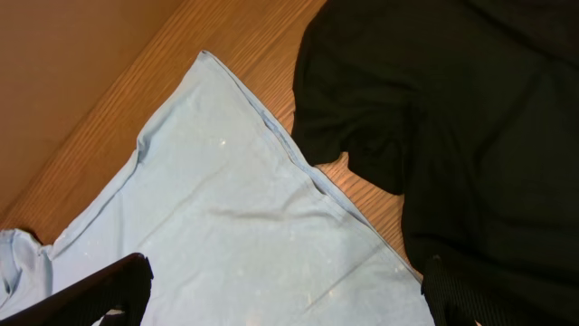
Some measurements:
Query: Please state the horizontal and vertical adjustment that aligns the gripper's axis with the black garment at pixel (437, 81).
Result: 18.0 cm right, 1.3 cm up
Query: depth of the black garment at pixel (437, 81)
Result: 35.3 cm
